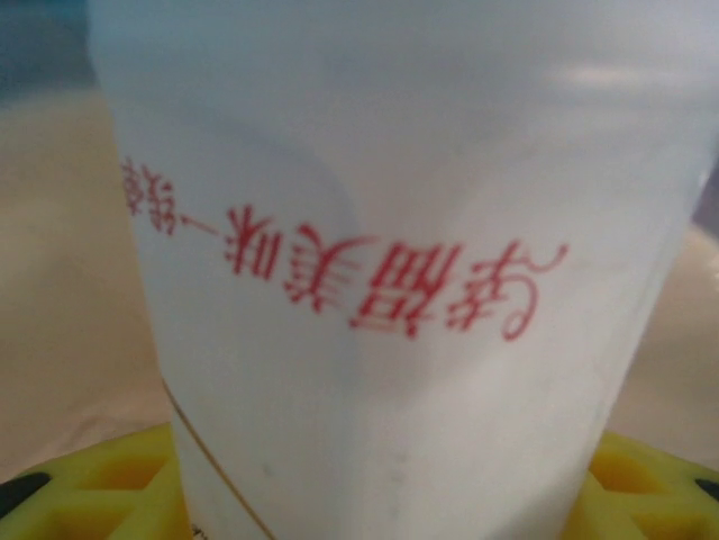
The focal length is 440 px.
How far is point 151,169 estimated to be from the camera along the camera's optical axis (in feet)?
0.164

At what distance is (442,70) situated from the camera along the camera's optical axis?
4.2 centimetres

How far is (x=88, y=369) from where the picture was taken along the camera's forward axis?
137 mm

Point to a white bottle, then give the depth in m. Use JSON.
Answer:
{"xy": [382, 281], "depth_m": 0.046}

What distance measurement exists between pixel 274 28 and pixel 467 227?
2.7cm

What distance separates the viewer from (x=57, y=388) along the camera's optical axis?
135 millimetres

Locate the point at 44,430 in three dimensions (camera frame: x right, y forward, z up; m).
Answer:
(-0.100, 0.138, -0.051)

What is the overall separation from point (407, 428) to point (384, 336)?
0.011m

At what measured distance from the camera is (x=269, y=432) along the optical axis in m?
0.052

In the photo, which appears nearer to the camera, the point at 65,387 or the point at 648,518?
the point at 648,518

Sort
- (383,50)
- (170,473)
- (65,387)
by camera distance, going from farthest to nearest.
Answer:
(65,387)
(170,473)
(383,50)

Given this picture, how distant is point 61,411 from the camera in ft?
0.455

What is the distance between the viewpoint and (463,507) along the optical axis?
2.08 inches

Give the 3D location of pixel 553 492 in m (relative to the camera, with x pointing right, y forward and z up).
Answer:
(0.025, 0.056, -0.029)

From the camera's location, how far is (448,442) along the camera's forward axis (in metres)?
0.049

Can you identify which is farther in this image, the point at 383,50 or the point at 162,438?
the point at 162,438

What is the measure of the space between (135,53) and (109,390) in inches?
5.14
